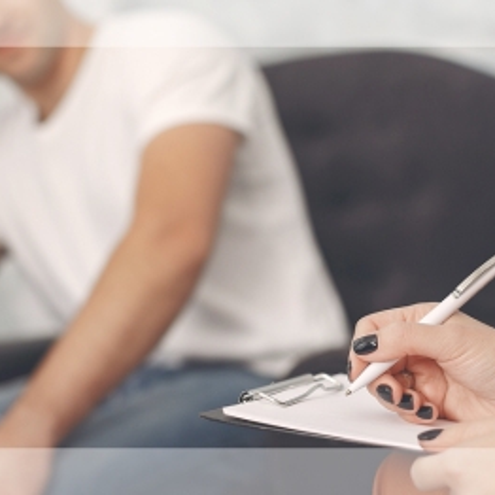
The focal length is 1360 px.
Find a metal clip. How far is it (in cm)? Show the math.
Position in the image: (291, 384)
Opposite edges: (238, 399), (339, 382)
Size in pixels = √((339 − 238)² + (399 − 382)²) = 102 px
Real size ≈ 7.1 cm
Depth = focal length × real size / size in pixels = 1360 × 7.1 / 102 = 94.7 cm
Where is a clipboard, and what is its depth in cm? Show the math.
Position in the image: (322, 412)
Opposite edges: (203, 412), (448, 424)
Size in pixels = √((448 − 203)² + (424 − 412)²) = 245 px
Real size ≈ 15.8 cm
Depth = focal length × real size / size in pixels = 1360 × 15.8 / 245 = 87.7 cm
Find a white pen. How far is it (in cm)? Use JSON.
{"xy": [443, 310], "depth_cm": 90.8}
